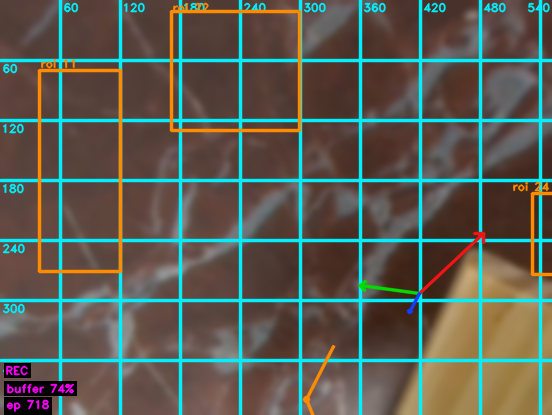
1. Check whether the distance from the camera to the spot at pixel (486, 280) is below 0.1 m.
Yes
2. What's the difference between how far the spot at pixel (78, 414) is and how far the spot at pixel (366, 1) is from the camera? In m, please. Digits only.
0.035
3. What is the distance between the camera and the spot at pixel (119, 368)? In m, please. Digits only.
0.118
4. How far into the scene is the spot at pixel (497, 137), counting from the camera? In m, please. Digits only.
0.085
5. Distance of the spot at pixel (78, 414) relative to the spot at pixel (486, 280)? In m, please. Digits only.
0.092
